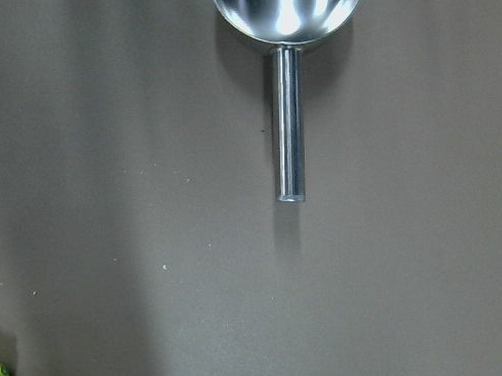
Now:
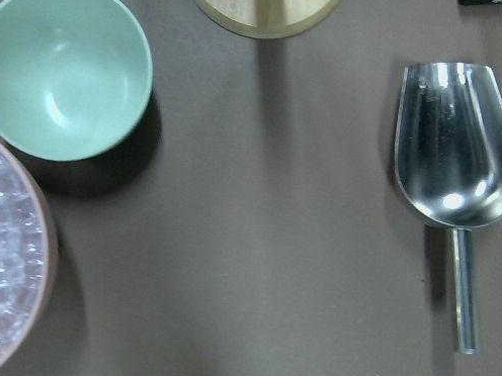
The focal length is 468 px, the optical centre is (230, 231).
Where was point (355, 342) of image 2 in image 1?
[183, 205]
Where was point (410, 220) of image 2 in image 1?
[247, 59]
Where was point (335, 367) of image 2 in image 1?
[160, 235]
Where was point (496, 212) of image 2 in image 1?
[333, 24]
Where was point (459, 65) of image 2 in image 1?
out of view
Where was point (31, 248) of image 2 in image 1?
out of view
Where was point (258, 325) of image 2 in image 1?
[66, 187]
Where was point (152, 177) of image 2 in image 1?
out of view
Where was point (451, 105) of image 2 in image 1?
out of view
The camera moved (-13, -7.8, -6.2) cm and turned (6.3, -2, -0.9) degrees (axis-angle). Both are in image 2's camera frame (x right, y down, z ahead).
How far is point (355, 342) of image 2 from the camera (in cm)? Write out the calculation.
Same point in image 1: (183, 205)
Lens distortion: small
Without the rotation = (183, 205) rotated by (-6.3, 2, 0.9) degrees = (199, 256)
Parallax in x = 199 - 355 = -156 px
Pixels from centre = 199 - 230 = -31 px
Depth = (focal length · move right - pixels from centre · move ahead) / parallax = (468 · (-13) - (-31) · (-6.2)) / (-156) = (-6084 - 192.2) / (-156) = -6276.2 / (-156) = 40.2 cm
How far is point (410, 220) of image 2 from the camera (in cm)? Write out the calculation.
Same point in image 1: (247, 59)
Lens distortion: small
Without the rotation = (247, 59) rotated by (-6.3, 2, 0.9) degrees = (265, 115)
Parallax in x = 265 - 410 = -145 px
Pixels from centre = 265 - 230 = 35 px
Depth = (focal length · move right - pixels from centre · move ahead) / parallax = (468 · (-13) - 35 · (-6.2)) / (-145) = (-6084 - (-217)) / (-145) = -5867 / (-145) = 40.5 cm
